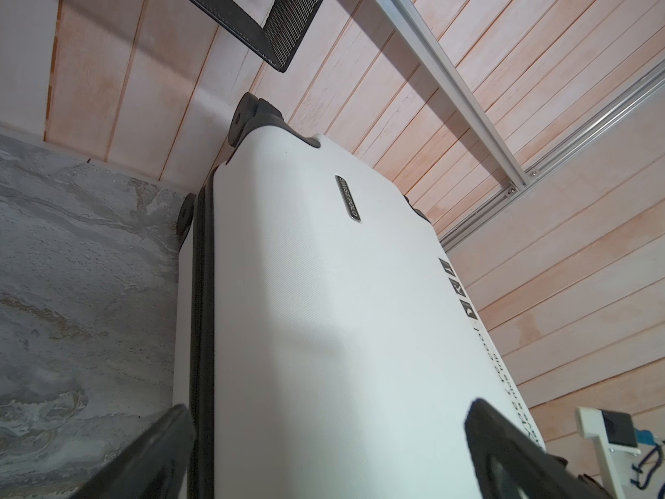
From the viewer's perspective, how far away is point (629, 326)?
1.963ft

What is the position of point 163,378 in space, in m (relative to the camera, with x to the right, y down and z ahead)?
(-0.174, 0.124, 0.280)

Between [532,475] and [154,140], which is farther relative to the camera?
[154,140]

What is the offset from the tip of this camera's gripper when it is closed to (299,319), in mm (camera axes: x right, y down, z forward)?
(-18, -14, 74)

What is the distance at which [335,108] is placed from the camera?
487 millimetres

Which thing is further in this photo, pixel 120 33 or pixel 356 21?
pixel 356 21

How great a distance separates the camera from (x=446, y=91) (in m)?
0.474

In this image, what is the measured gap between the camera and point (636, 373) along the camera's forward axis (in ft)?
1.893

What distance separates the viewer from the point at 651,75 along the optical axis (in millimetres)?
633

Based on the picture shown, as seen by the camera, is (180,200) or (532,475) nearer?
(532,475)

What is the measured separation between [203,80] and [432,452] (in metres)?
0.464

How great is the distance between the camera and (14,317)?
23.6cm

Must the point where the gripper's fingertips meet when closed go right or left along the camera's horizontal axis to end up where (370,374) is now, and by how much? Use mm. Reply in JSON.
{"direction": "right", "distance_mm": 24}

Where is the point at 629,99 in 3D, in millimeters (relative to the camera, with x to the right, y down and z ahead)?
(669, -315, 651)

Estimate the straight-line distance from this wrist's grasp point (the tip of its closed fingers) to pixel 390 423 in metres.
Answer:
0.076

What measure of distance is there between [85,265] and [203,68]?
273mm

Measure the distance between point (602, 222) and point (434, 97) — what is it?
49.9cm

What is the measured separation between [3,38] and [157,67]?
141mm

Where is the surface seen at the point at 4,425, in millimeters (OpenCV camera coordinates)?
(-241, 121, 198)

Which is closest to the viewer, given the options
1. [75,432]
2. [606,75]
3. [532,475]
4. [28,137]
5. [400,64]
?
[532,475]

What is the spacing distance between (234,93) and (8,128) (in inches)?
10.86

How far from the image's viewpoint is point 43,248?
0.280m

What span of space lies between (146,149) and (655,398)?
1.017m

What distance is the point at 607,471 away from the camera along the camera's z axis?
293mm

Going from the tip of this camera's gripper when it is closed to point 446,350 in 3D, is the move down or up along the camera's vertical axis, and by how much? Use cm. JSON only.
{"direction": "down", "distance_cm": 2.6}

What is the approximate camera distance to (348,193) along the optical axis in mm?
272

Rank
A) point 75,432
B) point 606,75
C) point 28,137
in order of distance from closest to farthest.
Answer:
point 75,432
point 28,137
point 606,75
